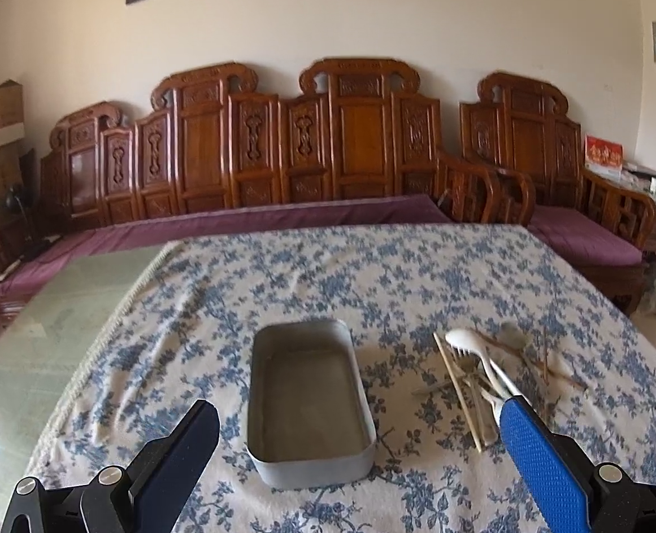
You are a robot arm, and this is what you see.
[request] For this image, determine the depth of the grey tin at pixel (309, 399).
A. 0.398 meters
B. 0.645 meters
C. 0.246 meters
D. 0.152 meters
[reply] A. 0.398 meters
[request] whether the point at (546, 490) is farther from the viewer than the point at (469, 359)
A. No
B. Yes
[reply] A. No
[request] Figure out whether the point at (613, 187) or the point at (524, 337) is nearer the camera.
A. the point at (613, 187)
B. the point at (524, 337)
[reply] B. the point at (524, 337)
[request] How far into the scene is the point at (189, 151), counting from the camera?
A. 1.444 meters
B. 0.748 meters
[reply] A. 1.444 meters
